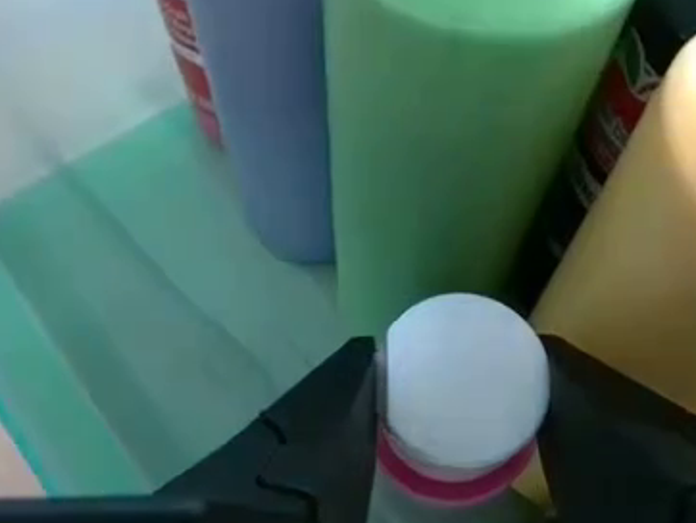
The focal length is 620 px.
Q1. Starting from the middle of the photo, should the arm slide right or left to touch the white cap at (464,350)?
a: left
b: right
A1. b

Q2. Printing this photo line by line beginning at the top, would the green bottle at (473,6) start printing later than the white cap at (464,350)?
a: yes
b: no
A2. b

